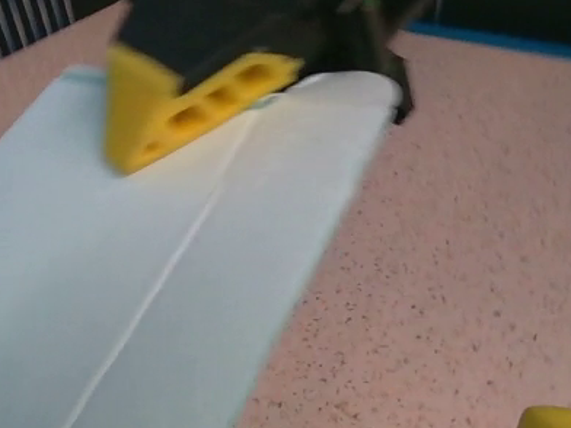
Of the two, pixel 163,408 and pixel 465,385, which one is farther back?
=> Pixel 465,385
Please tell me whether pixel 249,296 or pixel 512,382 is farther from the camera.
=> Pixel 512,382
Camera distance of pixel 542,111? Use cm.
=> 48.5 centimetres
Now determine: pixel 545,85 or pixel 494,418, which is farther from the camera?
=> Pixel 545,85
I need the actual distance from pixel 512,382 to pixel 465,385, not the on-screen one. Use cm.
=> 2.2 centimetres
